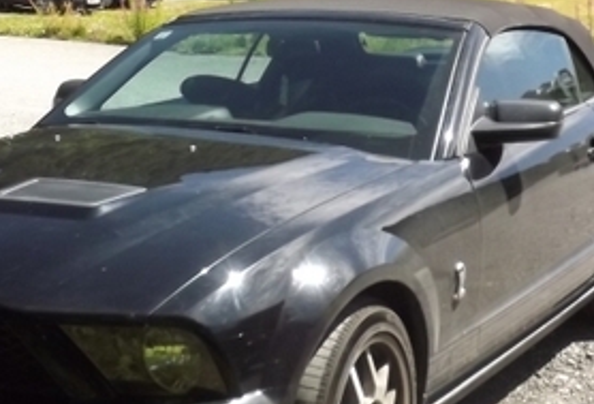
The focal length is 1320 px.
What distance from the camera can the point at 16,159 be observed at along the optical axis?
428 centimetres

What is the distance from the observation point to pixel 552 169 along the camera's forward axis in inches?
193

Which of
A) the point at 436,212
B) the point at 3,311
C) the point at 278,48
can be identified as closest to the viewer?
the point at 3,311

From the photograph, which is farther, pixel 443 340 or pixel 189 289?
pixel 443 340

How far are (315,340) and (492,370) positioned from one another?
4.28 feet

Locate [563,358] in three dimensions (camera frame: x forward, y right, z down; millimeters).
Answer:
(5628, 1132, 663)

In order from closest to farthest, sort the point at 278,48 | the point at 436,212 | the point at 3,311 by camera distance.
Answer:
the point at 3,311, the point at 436,212, the point at 278,48

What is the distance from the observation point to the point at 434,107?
4.47 meters

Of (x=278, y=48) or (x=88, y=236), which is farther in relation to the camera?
(x=278, y=48)

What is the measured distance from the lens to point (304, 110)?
463 cm

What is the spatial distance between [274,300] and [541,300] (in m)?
1.80

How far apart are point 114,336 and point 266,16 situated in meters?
2.25

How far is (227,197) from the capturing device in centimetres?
373

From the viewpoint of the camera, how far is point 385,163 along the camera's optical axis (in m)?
4.18

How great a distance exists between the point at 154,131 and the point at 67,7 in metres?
22.1

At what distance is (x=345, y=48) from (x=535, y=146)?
2.57ft

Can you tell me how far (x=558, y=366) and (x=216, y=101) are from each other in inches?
74.1

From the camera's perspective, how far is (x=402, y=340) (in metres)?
3.74

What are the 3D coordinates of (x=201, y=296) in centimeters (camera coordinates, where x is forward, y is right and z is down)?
(320, -23, 23)

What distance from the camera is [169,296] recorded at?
125 inches

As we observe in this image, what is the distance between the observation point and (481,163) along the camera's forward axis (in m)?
4.41

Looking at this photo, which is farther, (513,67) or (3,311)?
(513,67)

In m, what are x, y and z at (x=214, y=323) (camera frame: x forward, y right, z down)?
(3.17, -0.20, 0.29)
